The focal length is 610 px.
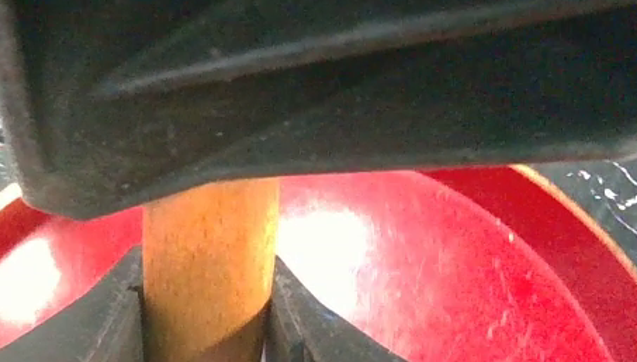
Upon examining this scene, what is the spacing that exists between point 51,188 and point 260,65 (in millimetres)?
35

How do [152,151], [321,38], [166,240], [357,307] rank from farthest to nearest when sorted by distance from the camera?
[357,307]
[166,240]
[152,151]
[321,38]

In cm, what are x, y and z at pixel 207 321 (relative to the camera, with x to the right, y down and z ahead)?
(-2.0, 2.5, 10.7)

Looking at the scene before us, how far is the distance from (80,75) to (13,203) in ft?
0.43

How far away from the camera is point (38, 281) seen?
180 millimetres

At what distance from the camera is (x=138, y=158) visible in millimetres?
71

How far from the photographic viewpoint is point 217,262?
4.05 inches

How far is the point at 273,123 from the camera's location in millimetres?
70

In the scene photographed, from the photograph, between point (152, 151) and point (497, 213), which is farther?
point (497, 213)

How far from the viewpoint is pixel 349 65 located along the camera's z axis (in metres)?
0.06

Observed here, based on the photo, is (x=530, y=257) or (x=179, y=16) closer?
(x=179, y=16)

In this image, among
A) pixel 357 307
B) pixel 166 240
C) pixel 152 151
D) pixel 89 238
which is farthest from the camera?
pixel 357 307

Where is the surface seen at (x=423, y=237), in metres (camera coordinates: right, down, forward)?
(0.037, 0.020, 0.230)

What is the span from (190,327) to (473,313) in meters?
0.15

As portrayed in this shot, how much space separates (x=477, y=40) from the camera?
6.1 centimetres

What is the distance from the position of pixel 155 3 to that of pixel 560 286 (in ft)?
0.75

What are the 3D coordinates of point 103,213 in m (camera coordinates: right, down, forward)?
(-0.030, 0.004, 0.080)

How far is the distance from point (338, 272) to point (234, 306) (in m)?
0.11

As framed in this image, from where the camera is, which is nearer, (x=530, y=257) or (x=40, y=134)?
(x=40, y=134)

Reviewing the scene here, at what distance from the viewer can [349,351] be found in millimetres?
86

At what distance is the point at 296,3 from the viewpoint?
5.0 cm

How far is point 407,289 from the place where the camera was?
0.22m

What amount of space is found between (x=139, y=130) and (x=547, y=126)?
0.04 meters
